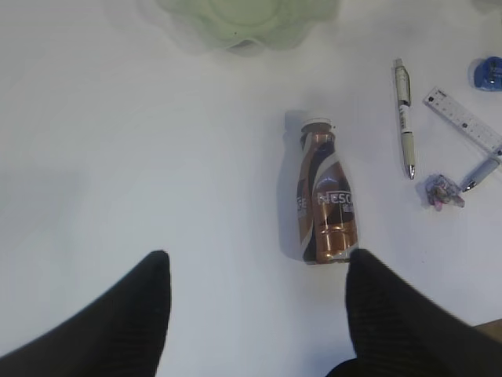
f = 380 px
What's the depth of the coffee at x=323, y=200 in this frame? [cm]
38.4 cm.
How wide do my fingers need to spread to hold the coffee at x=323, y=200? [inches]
2.2 in.
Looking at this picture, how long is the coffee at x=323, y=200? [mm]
153 mm.
